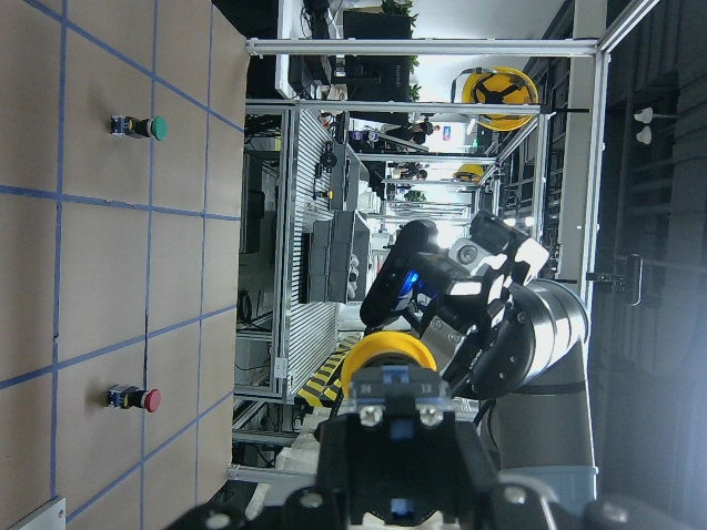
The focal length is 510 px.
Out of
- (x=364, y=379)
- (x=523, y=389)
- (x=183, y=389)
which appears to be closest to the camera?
(x=364, y=379)

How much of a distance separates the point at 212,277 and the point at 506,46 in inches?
36.14

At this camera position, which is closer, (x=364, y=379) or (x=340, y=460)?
(x=340, y=460)

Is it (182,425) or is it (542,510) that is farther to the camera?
(182,425)

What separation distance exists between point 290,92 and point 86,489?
1.59 m

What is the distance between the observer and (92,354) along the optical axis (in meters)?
0.81

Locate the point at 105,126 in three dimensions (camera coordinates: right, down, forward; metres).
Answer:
(-0.384, -0.215, 0.802)

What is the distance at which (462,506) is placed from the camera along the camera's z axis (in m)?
0.14

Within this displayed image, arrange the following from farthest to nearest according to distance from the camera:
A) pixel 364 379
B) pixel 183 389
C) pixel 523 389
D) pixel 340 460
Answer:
pixel 183 389 → pixel 523 389 → pixel 364 379 → pixel 340 460

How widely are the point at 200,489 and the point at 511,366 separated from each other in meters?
1.17

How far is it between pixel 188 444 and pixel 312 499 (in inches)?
46.17

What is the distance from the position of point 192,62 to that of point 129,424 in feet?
2.38

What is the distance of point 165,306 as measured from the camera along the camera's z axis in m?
1.03

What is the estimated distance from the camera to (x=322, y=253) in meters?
2.28

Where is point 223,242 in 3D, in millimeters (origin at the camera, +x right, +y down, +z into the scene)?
(-327, -57, 1299)

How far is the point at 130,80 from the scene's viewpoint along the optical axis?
857 millimetres

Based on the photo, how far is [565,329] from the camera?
364 mm

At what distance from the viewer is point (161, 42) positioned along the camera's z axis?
949mm

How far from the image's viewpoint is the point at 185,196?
1084 millimetres

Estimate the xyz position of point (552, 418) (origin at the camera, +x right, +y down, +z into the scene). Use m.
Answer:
(0.155, 0.120, 0.401)

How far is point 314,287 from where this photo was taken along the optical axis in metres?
2.27

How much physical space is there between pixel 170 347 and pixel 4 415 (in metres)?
0.42

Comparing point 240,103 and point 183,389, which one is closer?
point 183,389
